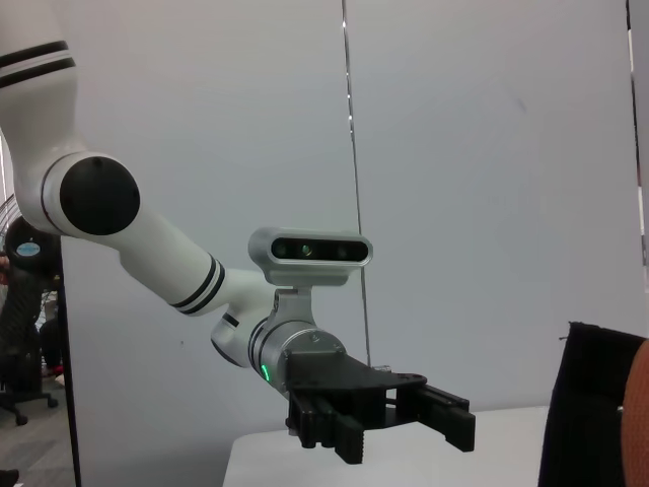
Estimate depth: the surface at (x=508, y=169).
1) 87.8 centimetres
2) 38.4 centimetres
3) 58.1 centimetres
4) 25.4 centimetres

1

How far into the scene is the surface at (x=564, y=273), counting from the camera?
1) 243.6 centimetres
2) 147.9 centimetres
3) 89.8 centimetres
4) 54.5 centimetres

3

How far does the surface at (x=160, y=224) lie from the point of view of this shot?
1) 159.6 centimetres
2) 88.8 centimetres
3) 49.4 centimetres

3

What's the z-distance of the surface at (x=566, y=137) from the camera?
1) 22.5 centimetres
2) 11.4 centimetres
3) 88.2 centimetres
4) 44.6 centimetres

3

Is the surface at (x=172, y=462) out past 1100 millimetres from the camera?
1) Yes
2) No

2

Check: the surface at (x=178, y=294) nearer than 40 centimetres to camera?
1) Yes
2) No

2

